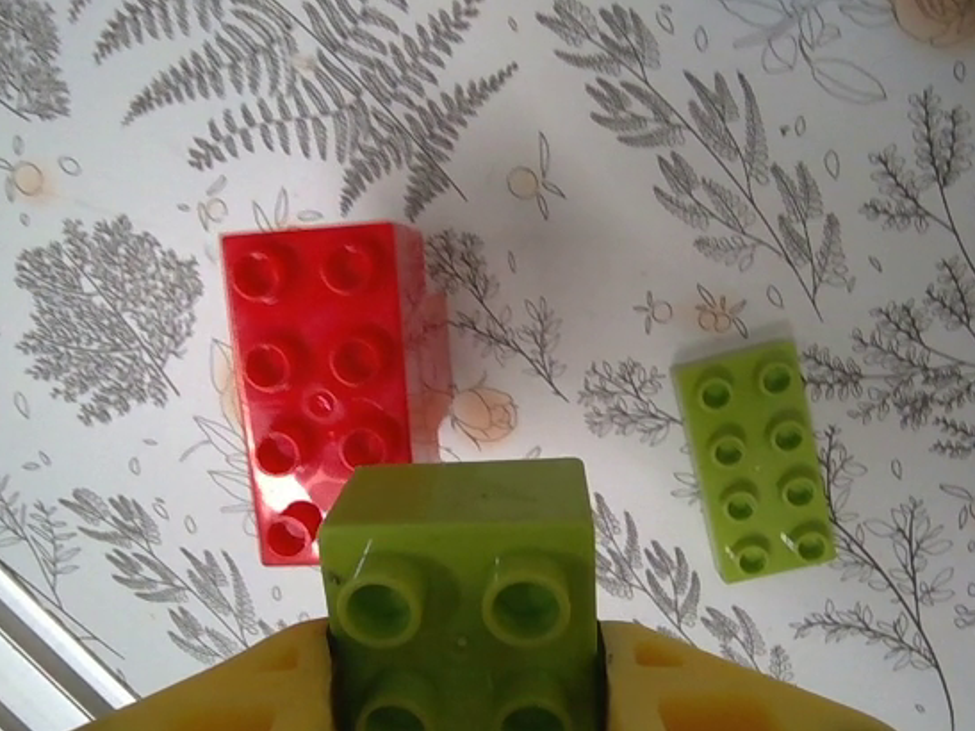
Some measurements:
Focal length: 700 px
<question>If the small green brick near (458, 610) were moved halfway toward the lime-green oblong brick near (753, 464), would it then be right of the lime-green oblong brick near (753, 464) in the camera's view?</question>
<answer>no</answer>
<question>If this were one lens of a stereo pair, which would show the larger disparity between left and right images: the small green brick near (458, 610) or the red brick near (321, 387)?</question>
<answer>the small green brick</answer>
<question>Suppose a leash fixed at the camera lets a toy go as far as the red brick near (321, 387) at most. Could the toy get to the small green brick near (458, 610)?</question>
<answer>yes</answer>
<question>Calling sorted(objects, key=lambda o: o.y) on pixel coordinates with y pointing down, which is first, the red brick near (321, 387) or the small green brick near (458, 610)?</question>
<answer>the red brick</answer>
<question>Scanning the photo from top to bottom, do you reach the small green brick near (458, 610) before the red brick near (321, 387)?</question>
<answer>no</answer>
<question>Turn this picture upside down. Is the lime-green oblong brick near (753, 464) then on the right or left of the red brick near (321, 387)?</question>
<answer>left</answer>
